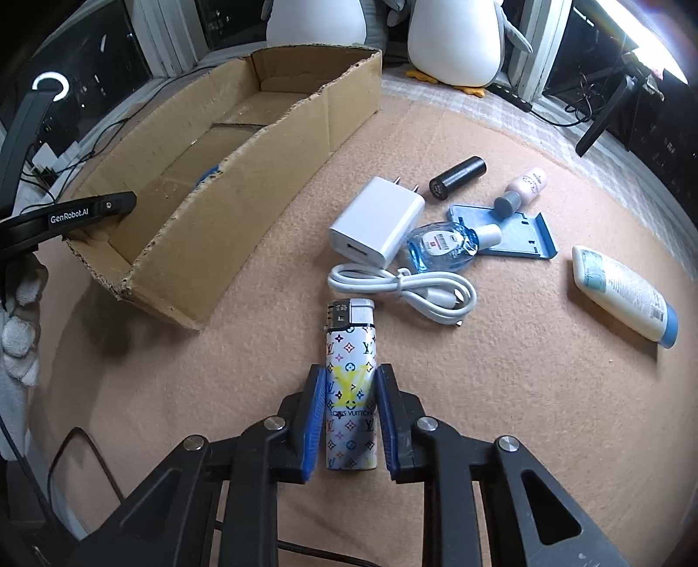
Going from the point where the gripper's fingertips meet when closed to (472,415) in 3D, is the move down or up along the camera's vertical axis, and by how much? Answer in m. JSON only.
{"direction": "down", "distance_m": 0.020}

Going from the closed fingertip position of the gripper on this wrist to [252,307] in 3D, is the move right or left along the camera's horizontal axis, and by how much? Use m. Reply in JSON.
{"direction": "left", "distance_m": 0.055}

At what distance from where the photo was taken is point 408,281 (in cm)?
12.6

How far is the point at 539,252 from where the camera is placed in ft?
0.48

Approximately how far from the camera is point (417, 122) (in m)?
0.20

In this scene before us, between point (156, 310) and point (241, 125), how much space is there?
206 millimetres

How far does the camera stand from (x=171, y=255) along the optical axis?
9.1 centimetres

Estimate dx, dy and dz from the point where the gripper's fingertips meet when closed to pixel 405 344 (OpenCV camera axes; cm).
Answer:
(2.6, -1.6, 0.3)

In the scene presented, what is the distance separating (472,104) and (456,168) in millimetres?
171

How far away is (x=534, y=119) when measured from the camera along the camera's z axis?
8.98 inches

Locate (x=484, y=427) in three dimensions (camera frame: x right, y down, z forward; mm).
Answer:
(68, 63, 115)

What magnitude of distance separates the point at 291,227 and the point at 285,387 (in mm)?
95

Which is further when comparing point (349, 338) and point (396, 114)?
point (396, 114)

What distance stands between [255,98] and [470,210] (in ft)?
0.86

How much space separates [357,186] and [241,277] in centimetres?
9.7

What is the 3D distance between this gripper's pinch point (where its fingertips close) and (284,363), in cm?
3.5

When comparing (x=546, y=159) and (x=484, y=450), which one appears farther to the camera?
(x=546, y=159)

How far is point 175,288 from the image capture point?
102mm

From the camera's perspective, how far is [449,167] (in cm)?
17.9

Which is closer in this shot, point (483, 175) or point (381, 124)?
point (483, 175)

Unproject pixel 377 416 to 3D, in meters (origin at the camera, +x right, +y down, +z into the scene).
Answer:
(0.012, 0.050, 0.111)

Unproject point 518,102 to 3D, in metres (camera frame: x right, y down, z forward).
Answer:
(0.227, -0.271, 0.234)

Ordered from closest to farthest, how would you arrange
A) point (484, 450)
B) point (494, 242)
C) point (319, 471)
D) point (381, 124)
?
point (484, 450), point (319, 471), point (494, 242), point (381, 124)

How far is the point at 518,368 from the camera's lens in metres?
0.12

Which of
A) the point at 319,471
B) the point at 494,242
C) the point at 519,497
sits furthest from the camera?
the point at 494,242

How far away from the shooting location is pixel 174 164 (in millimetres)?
193

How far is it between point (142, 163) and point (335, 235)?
8.13 inches
